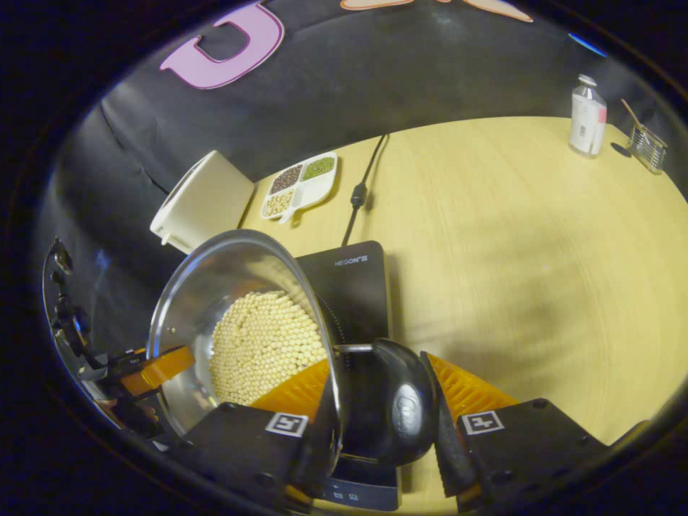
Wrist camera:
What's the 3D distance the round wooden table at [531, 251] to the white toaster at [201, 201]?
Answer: That's roughly 515 mm.
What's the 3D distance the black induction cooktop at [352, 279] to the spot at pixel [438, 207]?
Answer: That's roughly 163 mm.
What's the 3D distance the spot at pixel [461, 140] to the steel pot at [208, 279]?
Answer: That's roughly 456 mm.
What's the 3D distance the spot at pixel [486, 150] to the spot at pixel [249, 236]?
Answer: That's roughly 371 mm.
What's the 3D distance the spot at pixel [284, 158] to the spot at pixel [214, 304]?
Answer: That's roughly 408 mm.
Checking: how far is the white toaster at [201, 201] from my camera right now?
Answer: 362 mm or so.
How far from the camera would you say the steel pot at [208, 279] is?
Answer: Depth: 228 mm.
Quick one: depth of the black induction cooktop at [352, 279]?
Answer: I'd say 204 mm.
